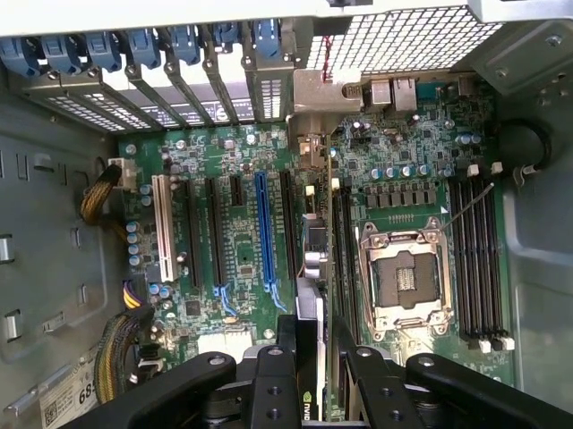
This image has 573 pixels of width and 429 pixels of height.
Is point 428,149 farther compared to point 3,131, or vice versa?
point 428,149

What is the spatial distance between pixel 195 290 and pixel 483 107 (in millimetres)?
289

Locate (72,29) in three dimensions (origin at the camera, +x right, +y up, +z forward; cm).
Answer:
(-8.8, 7.7, 14.3)

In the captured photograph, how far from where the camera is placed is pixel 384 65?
0.804 ft

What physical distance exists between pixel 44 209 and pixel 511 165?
0.341 metres

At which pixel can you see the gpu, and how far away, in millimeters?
(309, 334), 147 millimeters

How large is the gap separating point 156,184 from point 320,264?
175 mm

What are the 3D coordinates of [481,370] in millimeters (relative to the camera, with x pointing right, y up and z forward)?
(169, -132, 304)

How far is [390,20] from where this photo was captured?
184 mm

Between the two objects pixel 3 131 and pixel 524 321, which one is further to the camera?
pixel 524 321

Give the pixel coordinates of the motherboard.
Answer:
(234, 232)

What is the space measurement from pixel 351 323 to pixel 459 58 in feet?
0.717

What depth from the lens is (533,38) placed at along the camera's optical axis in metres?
0.193

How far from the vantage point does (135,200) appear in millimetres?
290

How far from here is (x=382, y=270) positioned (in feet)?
0.974

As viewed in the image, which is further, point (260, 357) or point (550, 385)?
point (550, 385)

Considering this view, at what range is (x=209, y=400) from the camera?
102mm

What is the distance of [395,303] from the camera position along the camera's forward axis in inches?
11.74

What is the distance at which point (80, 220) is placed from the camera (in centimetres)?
24.0
